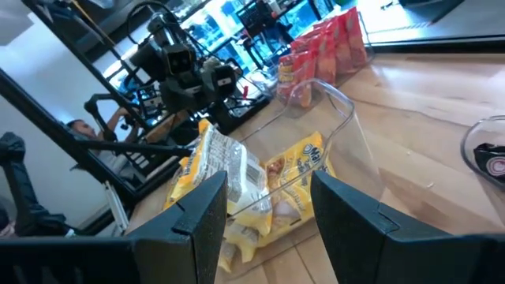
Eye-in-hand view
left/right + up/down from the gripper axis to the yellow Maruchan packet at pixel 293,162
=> 0.052 m right; 0.100 m down
